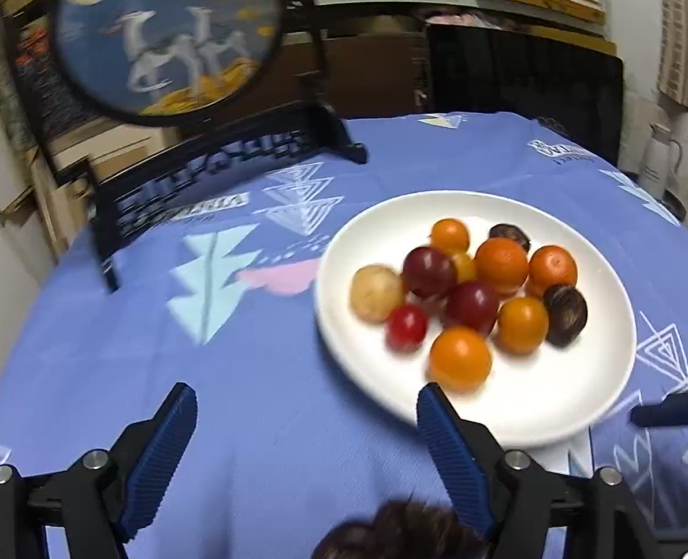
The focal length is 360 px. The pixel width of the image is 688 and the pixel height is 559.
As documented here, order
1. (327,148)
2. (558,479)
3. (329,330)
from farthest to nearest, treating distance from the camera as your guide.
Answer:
(327,148) > (329,330) > (558,479)

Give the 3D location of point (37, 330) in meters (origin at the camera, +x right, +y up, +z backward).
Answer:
(-0.332, -0.052, -0.277)

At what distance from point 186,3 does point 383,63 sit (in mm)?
899

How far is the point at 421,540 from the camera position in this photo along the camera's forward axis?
12.4cm

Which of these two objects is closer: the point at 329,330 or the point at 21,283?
the point at 329,330

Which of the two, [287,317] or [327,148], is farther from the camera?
[327,148]

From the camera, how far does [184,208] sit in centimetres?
43.4

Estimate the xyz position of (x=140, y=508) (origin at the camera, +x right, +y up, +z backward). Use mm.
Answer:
(-44, -51, -57)

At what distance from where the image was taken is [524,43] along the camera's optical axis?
3.058 feet

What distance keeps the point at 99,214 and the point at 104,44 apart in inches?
7.87

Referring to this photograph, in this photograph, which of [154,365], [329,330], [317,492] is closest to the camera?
[317,492]

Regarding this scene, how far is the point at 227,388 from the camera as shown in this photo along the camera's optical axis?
0.229 metres

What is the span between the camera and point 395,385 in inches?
8.19

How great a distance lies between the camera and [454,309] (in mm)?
225

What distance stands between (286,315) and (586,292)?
10.13 inches

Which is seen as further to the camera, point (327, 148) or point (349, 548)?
point (327, 148)

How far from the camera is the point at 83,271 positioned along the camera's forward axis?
0.353m

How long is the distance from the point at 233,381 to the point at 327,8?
47.98 inches

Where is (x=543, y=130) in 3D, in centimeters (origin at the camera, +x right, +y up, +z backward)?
(39.8, 29.3, -57.6)

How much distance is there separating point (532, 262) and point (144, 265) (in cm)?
38.2

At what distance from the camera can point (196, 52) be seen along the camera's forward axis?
33.4 cm

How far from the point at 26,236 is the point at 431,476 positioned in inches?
59.32

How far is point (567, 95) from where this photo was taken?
1058 millimetres
